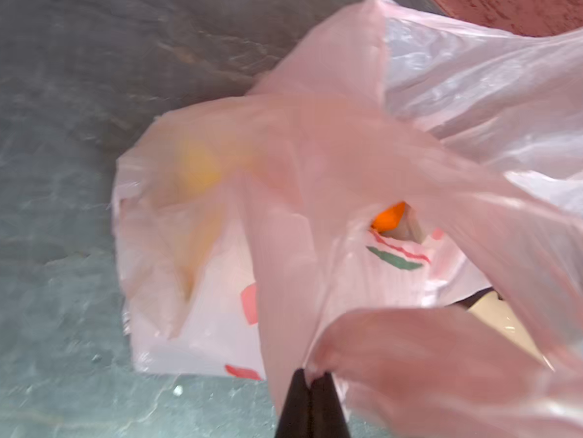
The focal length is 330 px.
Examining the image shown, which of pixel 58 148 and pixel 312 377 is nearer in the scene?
pixel 312 377

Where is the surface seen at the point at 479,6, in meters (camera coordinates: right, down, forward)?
(0.302, -0.318, 0.494)

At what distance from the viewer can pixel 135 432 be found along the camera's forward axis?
26.4cm

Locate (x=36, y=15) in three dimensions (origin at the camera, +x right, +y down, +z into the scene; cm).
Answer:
(-19.7, -14.8, 26.1)

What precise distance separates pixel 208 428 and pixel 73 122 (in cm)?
25.3

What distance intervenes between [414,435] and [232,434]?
225 millimetres

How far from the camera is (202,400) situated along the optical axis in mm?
286

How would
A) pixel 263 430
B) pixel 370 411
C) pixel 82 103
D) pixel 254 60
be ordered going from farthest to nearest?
pixel 254 60 > pixel 263 430 > pixel 82 103 > pixel 370 411

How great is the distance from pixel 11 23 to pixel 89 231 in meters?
0.157

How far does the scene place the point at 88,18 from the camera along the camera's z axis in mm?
276

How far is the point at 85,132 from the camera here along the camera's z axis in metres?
0.268

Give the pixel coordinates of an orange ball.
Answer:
(389,215)

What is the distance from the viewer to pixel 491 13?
1.633ft

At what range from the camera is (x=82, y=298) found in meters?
0.257

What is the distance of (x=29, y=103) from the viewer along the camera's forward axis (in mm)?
254

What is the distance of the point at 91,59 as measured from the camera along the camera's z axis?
0.275 meters

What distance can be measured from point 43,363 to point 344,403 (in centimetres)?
23.2

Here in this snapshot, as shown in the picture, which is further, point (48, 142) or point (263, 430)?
point (263, 430)
